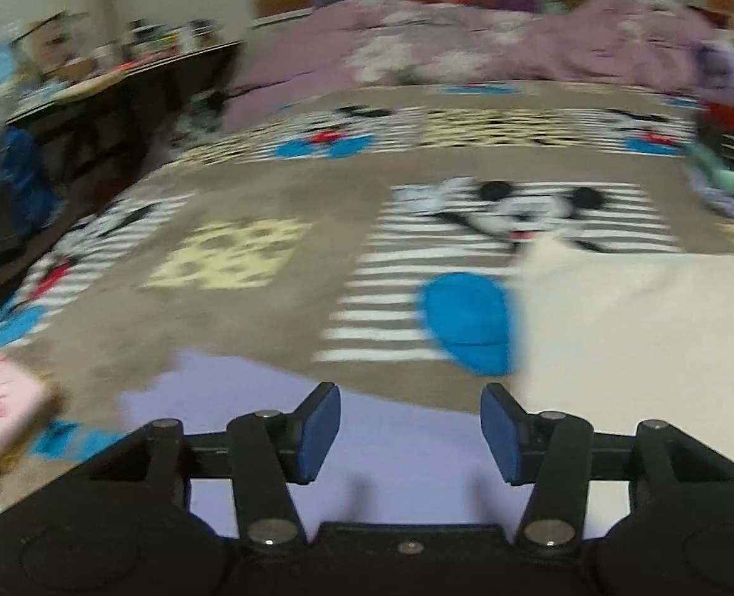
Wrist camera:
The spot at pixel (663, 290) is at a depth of 290mm.
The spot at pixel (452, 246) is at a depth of 411mm.
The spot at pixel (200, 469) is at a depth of 91mm.
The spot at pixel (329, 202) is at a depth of 532mm.
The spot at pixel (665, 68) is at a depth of 1051mm.
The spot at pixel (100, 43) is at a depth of 1567mm.
